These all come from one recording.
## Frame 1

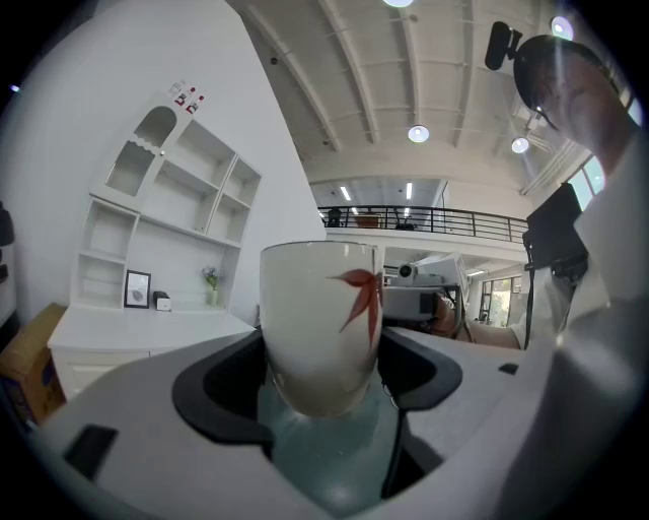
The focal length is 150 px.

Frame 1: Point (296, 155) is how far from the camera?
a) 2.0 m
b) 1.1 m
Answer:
a
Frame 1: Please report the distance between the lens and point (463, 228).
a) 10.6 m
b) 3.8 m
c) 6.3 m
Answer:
b
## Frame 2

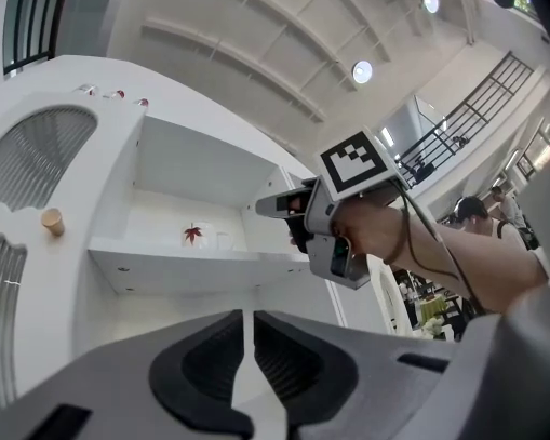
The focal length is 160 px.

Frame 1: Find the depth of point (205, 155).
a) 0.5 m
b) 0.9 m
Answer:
b
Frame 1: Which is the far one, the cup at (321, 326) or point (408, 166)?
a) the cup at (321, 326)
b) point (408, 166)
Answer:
b
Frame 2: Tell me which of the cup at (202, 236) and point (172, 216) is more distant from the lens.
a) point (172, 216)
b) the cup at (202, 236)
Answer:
a
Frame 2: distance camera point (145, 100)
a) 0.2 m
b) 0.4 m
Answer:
b
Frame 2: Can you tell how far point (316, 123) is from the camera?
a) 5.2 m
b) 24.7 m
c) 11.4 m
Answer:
a
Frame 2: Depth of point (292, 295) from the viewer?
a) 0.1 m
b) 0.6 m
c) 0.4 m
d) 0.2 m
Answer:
c
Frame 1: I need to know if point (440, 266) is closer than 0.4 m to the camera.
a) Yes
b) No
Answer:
a
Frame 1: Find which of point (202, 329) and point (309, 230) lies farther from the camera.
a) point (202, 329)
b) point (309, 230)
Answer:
b
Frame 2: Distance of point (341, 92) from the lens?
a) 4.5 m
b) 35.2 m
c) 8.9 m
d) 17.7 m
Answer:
a
